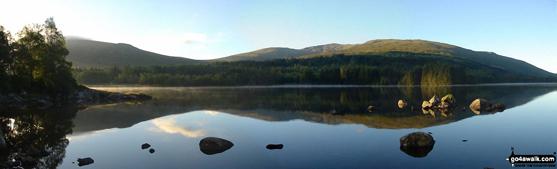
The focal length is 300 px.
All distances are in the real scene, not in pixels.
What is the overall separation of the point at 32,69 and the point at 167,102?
26727mm

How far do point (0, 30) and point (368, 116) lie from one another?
210 ft

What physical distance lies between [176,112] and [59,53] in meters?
39.9

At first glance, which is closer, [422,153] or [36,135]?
[422,153]

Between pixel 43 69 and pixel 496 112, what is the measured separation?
254ft

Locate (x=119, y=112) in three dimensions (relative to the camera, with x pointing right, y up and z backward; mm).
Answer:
(-22683, -3990, -42500)

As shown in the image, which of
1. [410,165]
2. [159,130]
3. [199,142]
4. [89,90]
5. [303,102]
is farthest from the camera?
[89,90]

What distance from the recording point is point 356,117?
3425cm

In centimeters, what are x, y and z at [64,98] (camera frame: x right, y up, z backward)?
(-4372, -289, -6081)

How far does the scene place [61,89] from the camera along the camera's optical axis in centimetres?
5925

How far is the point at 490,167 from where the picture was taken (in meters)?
14.8

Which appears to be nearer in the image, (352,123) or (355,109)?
(352,123)

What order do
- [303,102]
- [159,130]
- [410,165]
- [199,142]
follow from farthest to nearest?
[303,102] → [159,130] → [199,142] → [410,165]

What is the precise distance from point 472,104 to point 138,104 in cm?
5752

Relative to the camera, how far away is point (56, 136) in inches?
942

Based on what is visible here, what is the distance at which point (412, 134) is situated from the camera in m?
19.6

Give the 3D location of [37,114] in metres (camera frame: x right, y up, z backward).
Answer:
(-30.64, -3.85, -37.88)

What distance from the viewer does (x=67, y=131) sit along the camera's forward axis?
86.8 feet

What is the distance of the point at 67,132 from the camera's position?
26062 millimetres

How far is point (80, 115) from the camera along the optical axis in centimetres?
3797

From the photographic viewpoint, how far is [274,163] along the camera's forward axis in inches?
620

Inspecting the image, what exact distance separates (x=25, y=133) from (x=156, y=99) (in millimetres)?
44846

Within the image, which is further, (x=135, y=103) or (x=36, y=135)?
(x=135, y=103)
